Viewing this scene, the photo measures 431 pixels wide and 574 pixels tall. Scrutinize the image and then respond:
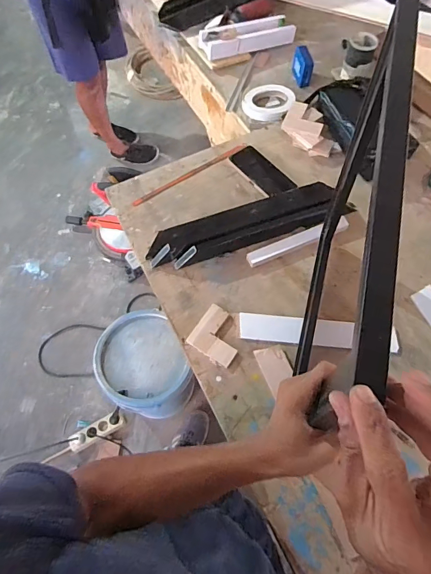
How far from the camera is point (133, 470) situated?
1.389 feet

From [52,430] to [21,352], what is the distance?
336 mm

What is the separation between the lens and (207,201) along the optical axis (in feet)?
2.855

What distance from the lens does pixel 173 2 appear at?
1145 millimetres

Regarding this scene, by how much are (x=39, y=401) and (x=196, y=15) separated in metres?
1.380

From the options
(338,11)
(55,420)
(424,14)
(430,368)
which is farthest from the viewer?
(55,420)

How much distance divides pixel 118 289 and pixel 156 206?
0.874 m

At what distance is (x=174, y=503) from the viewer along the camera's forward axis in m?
0.414

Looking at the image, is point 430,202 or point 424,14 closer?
point 430,202

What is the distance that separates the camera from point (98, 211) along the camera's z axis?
1.771m

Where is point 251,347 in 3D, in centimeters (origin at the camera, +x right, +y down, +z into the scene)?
(6.6, 11.1, 71.7)

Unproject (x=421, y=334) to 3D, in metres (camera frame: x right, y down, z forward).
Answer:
(0.377, 0.087, 0.720)

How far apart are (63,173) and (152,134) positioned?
524 mm

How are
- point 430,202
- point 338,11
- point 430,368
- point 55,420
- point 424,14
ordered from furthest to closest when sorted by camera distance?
point 55,420 > point 338,11 > point 424,14 > point 430,202 > point 430,368

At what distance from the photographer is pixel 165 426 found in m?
1.442

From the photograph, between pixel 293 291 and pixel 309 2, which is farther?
pixel 309 2

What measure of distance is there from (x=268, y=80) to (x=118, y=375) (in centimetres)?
93.7

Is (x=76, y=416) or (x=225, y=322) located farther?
(x=76, y=416)

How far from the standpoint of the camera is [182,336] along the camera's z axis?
72.9cm

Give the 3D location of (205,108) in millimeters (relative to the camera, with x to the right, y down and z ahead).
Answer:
(-29, -536, 1185)

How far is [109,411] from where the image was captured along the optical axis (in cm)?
142.7

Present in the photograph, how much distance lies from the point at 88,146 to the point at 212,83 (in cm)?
117.6

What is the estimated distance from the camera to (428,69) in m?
0.978
